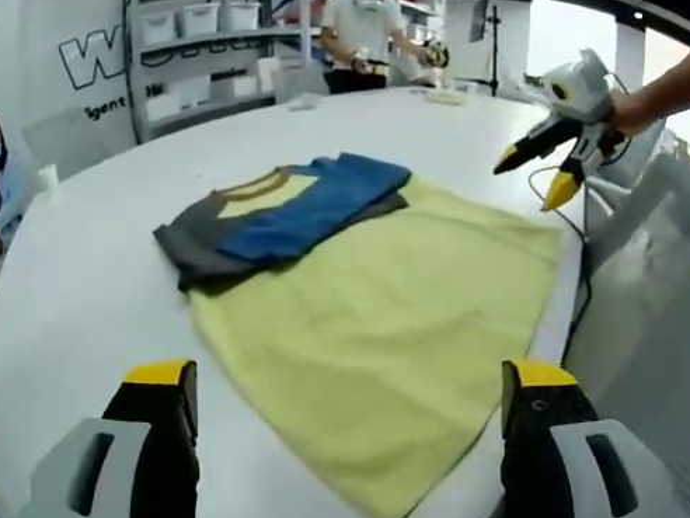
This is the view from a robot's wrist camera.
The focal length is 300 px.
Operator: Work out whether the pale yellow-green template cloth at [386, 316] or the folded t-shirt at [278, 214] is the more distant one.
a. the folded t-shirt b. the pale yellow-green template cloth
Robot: a
